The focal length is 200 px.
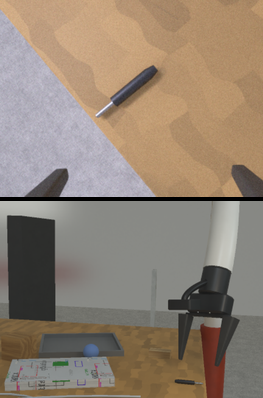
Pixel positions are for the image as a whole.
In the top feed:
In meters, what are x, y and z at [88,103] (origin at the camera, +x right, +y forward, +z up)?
(-0.035, 0.164, -0.004)

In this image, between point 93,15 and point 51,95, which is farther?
point 51,95

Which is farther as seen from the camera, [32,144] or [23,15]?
[32,144]

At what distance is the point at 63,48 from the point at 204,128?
0.437ft

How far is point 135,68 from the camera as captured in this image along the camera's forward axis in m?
0.158

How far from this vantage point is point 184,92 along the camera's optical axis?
14.8 centimetres

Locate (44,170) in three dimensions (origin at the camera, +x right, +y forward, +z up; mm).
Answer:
(-387, 906, -325)

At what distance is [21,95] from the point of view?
0.958m

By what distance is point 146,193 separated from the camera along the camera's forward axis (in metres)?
0.804

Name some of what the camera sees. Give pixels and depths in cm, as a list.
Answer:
- plug (129,89): 14.8 cm

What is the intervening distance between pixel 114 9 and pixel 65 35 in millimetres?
48

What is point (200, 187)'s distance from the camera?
14.1 cm

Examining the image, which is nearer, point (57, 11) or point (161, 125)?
point (161, 125)

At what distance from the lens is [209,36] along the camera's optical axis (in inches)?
5.79

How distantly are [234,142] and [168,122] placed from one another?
5.0cm

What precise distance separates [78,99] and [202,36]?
112mm

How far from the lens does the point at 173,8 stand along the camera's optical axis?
154mm

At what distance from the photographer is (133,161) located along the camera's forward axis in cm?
15.3
